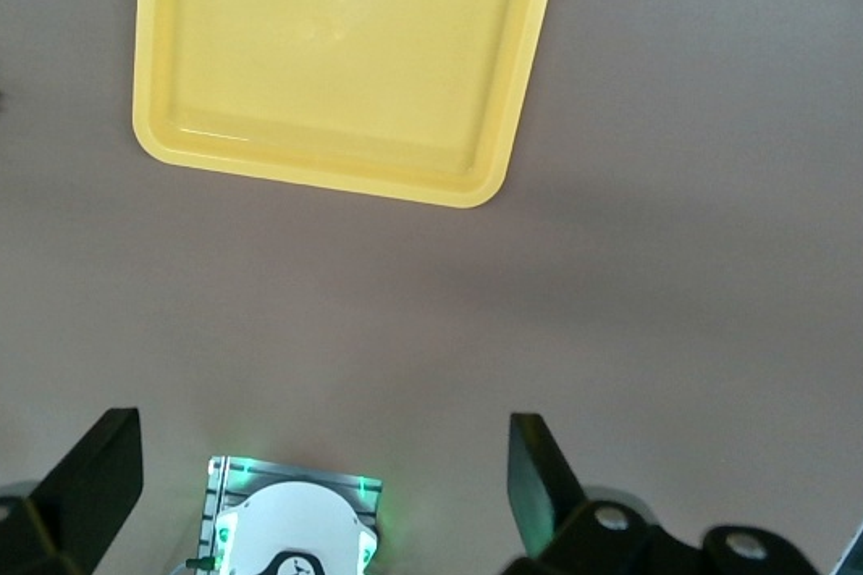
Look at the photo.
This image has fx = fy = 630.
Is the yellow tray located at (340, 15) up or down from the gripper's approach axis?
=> Up.
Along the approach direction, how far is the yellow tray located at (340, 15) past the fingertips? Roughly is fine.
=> Approx. 16 inches.
